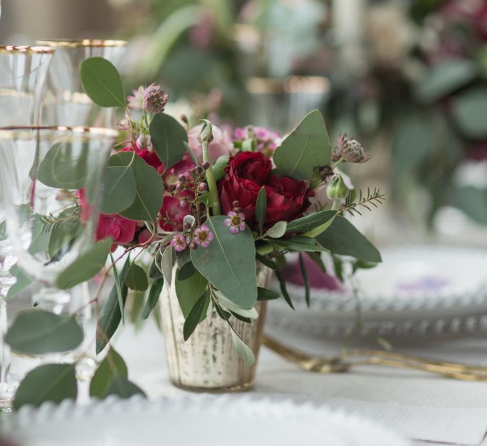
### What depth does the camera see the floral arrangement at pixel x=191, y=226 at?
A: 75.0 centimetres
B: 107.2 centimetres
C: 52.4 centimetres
A

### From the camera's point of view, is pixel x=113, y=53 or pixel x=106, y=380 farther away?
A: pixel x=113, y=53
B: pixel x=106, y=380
A

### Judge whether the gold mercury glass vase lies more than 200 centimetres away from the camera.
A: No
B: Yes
A

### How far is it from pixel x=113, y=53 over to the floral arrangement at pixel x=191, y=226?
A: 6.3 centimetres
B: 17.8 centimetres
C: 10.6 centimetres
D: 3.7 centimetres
B

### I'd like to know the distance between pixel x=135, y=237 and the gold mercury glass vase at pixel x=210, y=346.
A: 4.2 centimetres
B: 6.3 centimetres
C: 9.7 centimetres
C

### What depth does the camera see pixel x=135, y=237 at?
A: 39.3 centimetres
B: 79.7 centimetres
B

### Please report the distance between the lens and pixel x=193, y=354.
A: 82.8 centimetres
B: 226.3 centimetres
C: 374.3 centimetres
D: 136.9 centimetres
A

